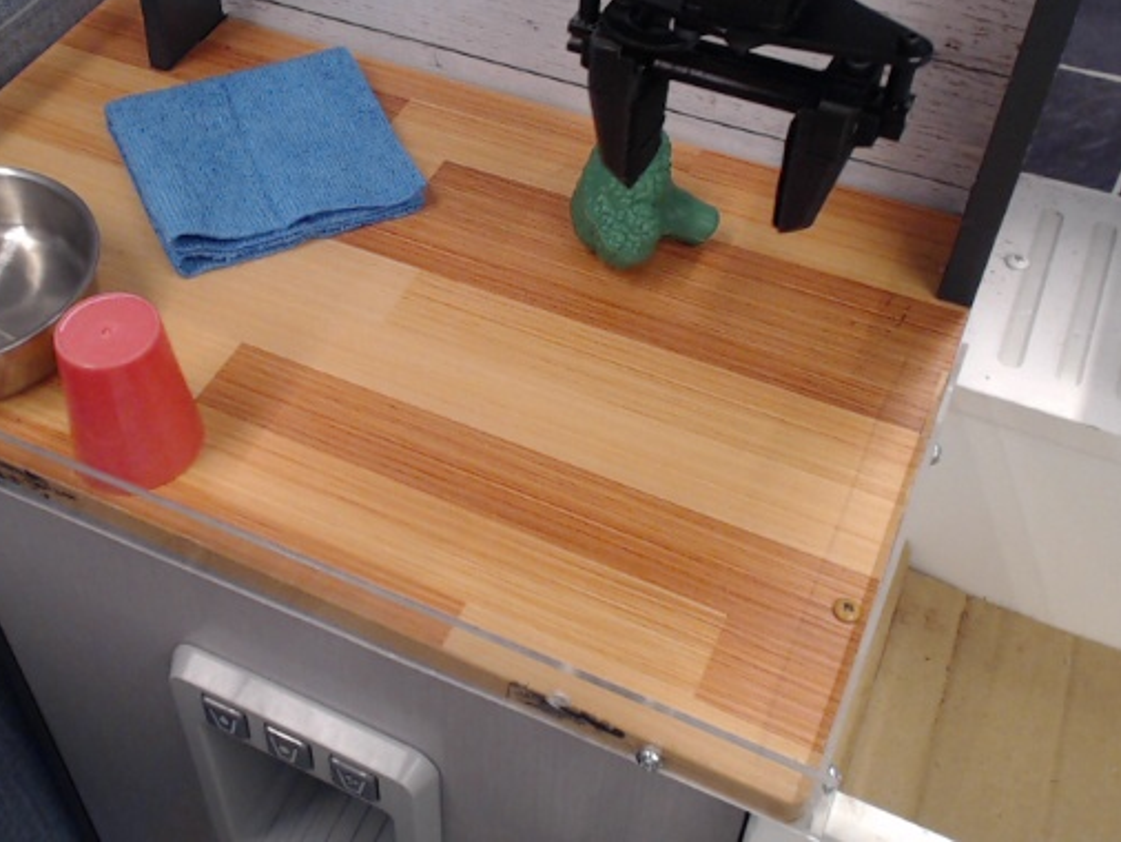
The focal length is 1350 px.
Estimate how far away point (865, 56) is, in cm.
35.6
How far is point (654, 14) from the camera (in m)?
0.402
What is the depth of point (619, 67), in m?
0.391
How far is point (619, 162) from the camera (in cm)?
41.6
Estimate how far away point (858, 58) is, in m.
0.357
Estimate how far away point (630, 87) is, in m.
0.393
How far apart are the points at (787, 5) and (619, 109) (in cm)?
6.2
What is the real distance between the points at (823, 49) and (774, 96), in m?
0.025
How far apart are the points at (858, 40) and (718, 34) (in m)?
0.037
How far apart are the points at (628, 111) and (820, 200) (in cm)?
6.1
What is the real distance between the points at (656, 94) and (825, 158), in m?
0.064
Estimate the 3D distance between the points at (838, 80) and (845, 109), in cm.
0.9
